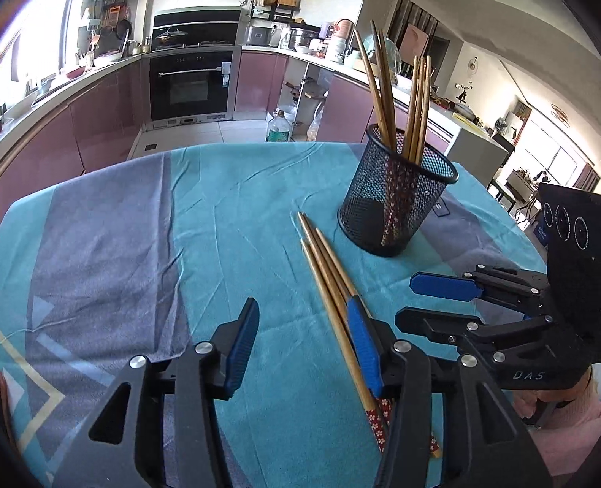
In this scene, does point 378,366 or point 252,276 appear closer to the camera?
point 378,366

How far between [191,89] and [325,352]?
227.5cm

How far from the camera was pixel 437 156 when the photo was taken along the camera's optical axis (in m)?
0.18

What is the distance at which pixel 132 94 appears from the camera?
4.193 ft

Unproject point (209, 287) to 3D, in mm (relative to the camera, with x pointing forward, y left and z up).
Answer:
(153, 64, -30)

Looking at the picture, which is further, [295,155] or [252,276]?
[295,155]

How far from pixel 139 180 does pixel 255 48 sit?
212.8 cm

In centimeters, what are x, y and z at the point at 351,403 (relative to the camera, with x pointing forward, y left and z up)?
(11.9, -3.2, -10.0)

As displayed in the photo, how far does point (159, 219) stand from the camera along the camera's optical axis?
0.18 metres

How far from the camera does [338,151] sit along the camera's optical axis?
12.47 inches

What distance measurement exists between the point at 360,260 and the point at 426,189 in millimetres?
83

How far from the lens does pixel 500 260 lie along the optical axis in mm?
246

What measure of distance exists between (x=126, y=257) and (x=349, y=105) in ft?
3.82

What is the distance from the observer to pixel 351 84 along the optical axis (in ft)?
3.08

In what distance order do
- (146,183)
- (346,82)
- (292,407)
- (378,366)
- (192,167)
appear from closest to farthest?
(378,366) < (292,407) < (146,183) < (192,167) < (346,82)

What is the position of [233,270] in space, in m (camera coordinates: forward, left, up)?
(0.167, 0.050, -0.019)

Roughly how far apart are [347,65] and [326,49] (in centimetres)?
36.9

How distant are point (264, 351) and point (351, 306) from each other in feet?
0.21

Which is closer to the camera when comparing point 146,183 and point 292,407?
point 292,407

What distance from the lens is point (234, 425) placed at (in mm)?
98

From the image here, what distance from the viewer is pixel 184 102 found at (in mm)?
1652

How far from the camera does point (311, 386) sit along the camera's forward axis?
0.12m

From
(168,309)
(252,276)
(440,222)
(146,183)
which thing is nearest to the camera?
(168,309)
